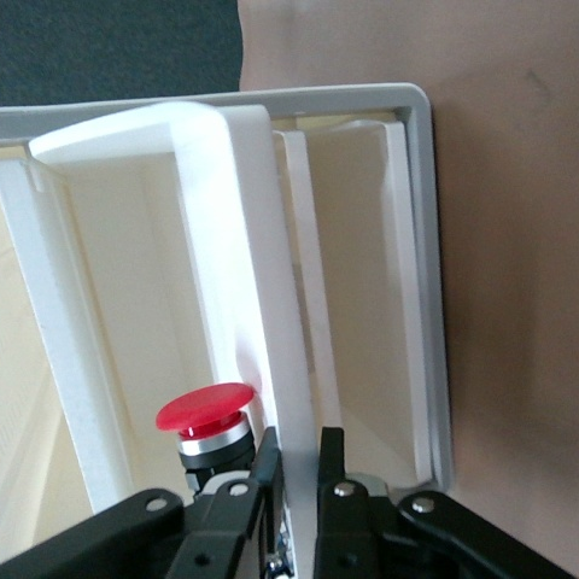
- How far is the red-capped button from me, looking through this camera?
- The camera is 162 millimetres from the red-capped button.
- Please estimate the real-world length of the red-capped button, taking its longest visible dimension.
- It comes to about 33 millimetres.
